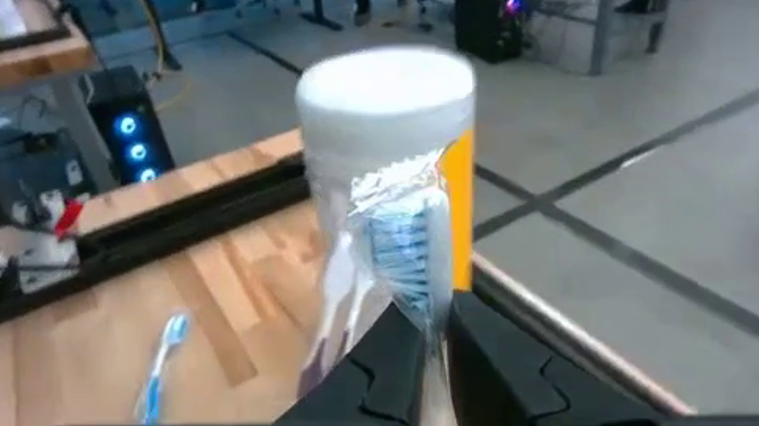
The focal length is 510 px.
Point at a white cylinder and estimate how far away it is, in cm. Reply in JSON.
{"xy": [384, 97], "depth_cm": 27.3}
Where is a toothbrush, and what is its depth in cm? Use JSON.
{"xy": [174, 331], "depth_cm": 42.9}
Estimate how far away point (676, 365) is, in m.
1.367
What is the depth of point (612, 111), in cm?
262.8
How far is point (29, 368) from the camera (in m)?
0.418
